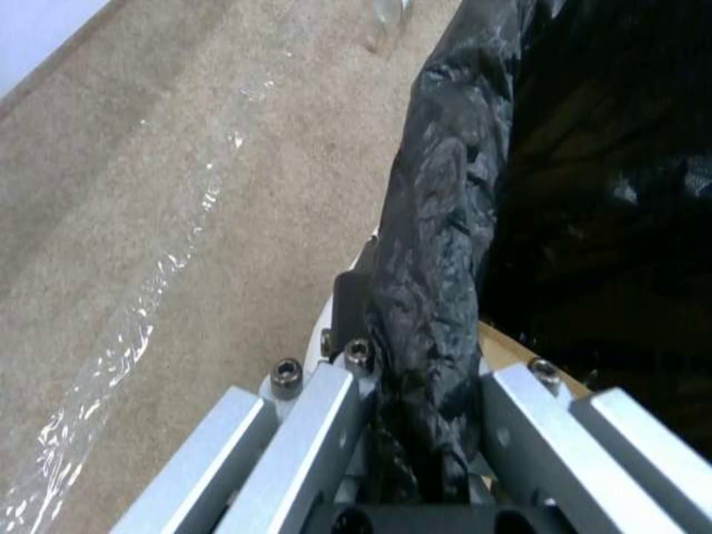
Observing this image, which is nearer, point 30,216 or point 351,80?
point 30,216

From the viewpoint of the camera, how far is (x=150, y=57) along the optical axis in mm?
549

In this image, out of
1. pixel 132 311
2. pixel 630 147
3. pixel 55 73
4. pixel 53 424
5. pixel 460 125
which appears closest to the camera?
pixel 460 125

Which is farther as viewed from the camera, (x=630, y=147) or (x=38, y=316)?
(x=38, y=316)

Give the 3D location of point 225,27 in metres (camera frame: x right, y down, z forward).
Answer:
(-0.217, -0.302, 0.606)

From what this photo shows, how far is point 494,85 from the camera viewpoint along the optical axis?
11.0cm

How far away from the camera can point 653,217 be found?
0.175 meters

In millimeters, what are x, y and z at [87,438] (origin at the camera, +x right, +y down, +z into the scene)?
(-264, 128, 355)

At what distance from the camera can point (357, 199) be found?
20.87 inches

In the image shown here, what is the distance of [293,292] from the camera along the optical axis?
0.456 meters

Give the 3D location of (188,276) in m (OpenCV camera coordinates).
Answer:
(-0.200, 0.009, 0.436)

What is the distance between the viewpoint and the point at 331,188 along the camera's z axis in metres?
0.527

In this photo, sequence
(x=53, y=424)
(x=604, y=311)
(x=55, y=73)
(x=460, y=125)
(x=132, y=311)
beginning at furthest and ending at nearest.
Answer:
(x=55, y=73), (x=132, y=311), (x=53, y=424), (x=604, y=311), (x=460, y=125)

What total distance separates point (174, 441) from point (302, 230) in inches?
9.45

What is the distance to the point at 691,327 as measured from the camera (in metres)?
0.180

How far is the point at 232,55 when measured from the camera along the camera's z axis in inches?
23.08

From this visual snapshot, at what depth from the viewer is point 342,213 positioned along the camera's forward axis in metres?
0.515

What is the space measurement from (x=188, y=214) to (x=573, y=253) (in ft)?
1.415

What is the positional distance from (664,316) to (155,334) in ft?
1.457

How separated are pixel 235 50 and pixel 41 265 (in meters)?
0.361

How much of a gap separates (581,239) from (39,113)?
0.620 meters

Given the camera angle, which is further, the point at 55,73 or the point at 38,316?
the point at 55,73

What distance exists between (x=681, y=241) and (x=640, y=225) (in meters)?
0.017
